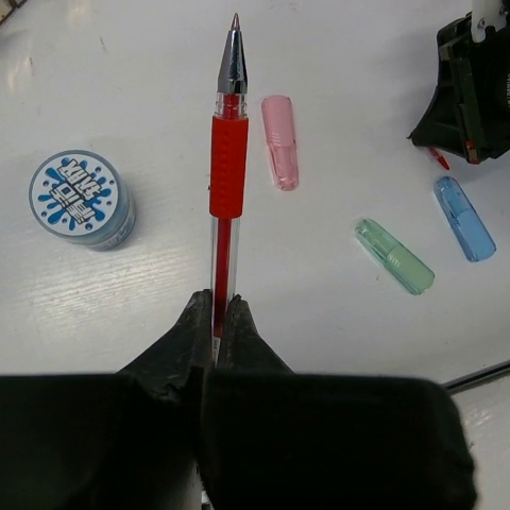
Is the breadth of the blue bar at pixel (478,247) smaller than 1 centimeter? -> nope
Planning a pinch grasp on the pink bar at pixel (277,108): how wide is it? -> 2.4 centimeters
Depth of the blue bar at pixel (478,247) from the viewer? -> 38.1 centimeters
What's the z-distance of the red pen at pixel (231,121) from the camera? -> 11.3 centimeters
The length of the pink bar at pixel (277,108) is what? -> 8.6 centimeters
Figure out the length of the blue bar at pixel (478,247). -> 8.4 centimeters
